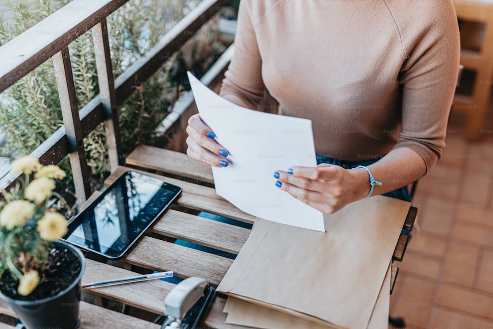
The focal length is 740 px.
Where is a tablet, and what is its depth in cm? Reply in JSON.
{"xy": [121, 214], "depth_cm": 133.2}
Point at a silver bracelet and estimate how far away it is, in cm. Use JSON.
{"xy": [371, 180], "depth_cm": 127.4}
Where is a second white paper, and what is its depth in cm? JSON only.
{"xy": [259, 158], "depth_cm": 120.5}
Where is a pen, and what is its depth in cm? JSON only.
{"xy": [128, 279], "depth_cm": 119.8}
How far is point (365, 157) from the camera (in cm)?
151.9
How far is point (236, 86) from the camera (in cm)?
153.2
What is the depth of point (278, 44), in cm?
144.1
